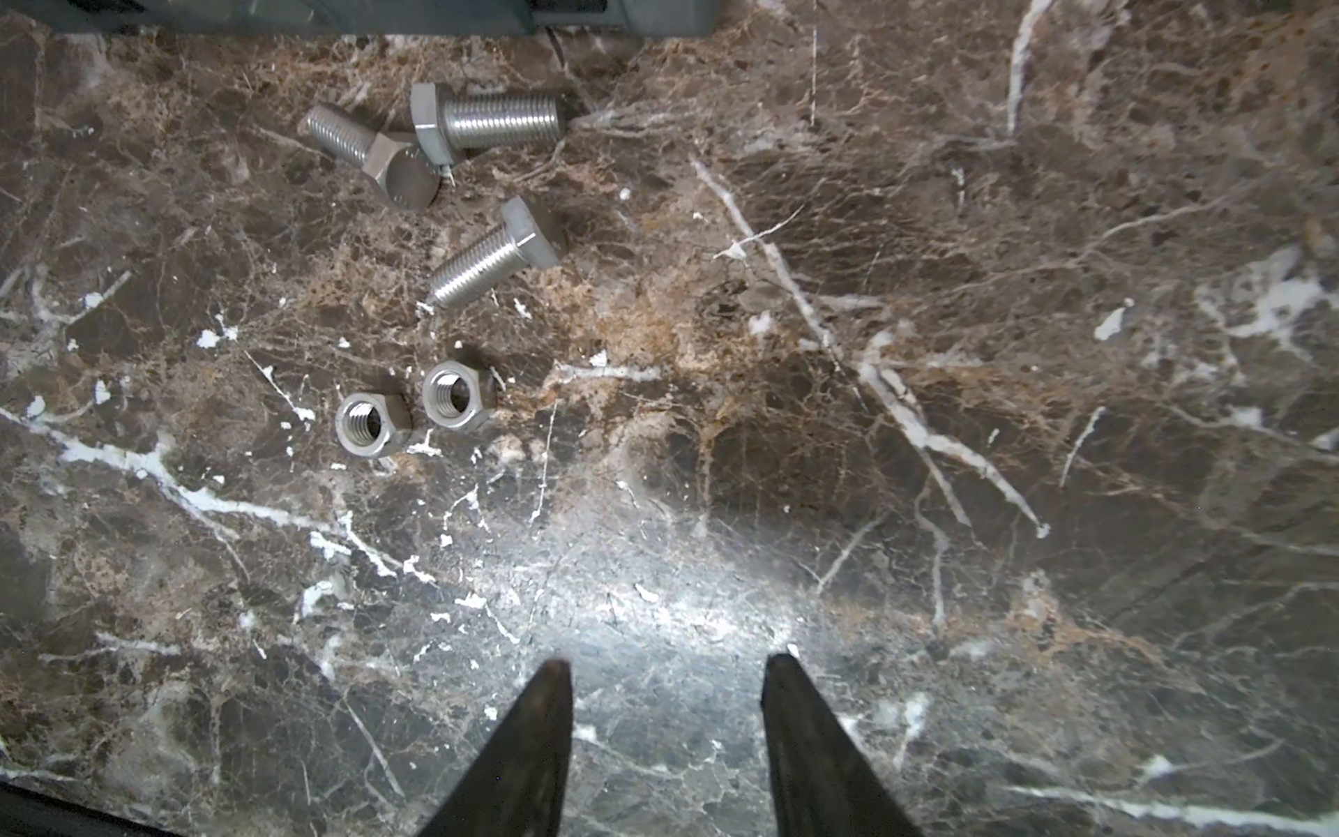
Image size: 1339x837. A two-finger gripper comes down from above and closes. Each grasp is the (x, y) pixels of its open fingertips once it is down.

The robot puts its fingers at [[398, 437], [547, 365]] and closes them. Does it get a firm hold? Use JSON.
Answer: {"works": false, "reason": "blocked"}

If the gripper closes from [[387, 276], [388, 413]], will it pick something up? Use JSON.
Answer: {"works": false, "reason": "misses"}

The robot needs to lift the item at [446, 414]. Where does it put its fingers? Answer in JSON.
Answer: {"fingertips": [[465, 332], [469, 459]]}

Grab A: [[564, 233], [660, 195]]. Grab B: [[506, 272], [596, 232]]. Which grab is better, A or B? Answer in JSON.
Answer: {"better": "B", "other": "finger_hits_object"}

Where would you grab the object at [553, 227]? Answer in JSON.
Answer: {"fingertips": [[508, 267], [591, 218]]}

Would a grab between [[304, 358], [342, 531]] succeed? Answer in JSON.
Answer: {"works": false, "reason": "misses"}

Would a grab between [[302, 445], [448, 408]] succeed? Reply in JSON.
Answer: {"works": false, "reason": "blocked"}

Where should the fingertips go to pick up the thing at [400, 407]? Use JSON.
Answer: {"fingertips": [[377, 365], [389, 483]]}

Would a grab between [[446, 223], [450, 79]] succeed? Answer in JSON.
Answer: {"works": true}

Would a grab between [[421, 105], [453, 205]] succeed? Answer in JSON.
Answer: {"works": true}

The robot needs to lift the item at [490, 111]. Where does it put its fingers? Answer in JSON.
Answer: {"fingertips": [[453, 77], [488, 189]]}

